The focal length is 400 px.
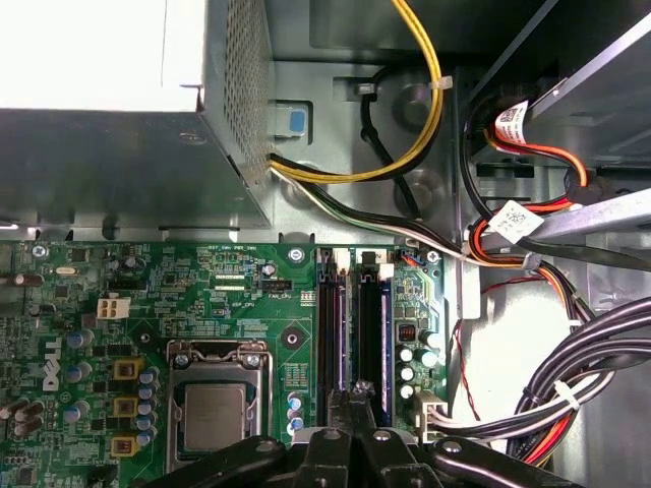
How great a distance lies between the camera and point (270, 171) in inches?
8.20

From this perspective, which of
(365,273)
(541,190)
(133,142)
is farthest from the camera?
(541,190)

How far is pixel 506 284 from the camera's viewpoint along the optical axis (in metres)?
0.229

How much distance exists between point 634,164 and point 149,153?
0.249 m

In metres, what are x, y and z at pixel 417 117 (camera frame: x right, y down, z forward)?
(0.054, -0.077, 0.234)

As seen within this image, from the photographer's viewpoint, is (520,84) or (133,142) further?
(520,84)

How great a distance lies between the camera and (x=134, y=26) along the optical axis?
0.074 m

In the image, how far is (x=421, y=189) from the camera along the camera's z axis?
23.0 cm

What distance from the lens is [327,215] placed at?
0.739 feet

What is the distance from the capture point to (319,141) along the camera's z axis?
23.1 centimetres

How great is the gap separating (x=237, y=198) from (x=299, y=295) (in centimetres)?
8.0

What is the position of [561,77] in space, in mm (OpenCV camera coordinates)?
(87, -63, 146)

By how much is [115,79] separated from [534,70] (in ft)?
0.519

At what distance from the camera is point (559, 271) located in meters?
0.191

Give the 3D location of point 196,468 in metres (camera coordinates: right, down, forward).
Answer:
(-0.028, 0.048, 0.088)

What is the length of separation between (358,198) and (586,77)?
12.0 cm

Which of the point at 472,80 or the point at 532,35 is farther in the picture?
the point at 472,80

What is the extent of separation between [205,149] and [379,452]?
0.270ft

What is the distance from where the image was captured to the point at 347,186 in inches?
8.94

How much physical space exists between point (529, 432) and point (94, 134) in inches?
7.07

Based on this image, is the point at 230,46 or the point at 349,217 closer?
the point at 230,46

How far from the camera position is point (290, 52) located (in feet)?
0.746

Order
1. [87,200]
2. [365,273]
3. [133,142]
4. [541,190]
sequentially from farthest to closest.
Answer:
1. [541,190]
2. [365,273]
3. [87,200]
4. [133,142]
